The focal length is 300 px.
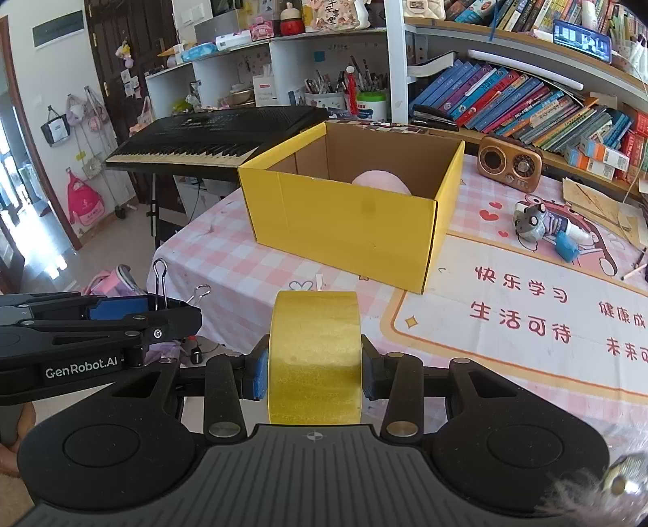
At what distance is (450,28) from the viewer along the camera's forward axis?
19.58 inches

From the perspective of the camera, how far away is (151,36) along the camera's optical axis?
3.839ft

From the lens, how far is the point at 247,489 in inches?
1.58

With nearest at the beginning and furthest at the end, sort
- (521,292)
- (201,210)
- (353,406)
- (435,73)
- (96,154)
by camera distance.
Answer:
(353,406)
(521,292)
(435,73)
(201,210)
(96,154)

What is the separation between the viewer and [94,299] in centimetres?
16.1

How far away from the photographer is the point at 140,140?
3.309 ft

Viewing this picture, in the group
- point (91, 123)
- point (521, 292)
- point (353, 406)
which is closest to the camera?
point (353, 406)

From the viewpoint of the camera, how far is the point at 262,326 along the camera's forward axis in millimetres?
377

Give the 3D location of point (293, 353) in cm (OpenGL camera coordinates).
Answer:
(-0.8, -3.4, -11.9)

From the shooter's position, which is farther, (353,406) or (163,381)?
(353,406)

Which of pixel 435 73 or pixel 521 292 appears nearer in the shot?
pixel 521 292

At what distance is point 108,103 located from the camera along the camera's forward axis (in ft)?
5.727

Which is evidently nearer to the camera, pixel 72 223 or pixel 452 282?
pixel 452 282

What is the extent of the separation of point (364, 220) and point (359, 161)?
23.3cm

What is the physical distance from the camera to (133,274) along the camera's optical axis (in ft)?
5.197

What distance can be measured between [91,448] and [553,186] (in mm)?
772

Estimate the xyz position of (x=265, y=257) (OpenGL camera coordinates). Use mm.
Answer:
(-63, 16, -400)

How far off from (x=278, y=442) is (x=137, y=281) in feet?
5.867

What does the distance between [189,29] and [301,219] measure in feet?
4.785

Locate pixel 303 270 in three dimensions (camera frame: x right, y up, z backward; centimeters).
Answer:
(-1.1, -0.1, -37.3)

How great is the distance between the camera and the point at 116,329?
4.26 inches

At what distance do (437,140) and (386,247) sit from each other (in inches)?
8.46

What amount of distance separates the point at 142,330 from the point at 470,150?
79.3 cm
